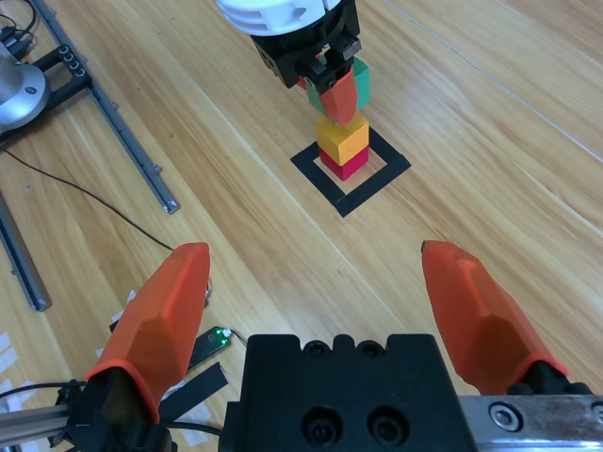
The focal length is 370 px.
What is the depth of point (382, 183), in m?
0.43
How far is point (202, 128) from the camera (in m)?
0.49
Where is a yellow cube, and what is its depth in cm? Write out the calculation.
Location: (342, 141)
Endpoints: (318, 144), (368, 135)
Size in pixels = sqrt((368 - 318)^2 + (144 - 135)^2) = 51 px
Physical size: about 5.3 cm
Distance from the camera = focal length * physical size / size in pixels = 370 * 5.3 / 51 = 38.5 cm
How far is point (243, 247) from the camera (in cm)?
42.4
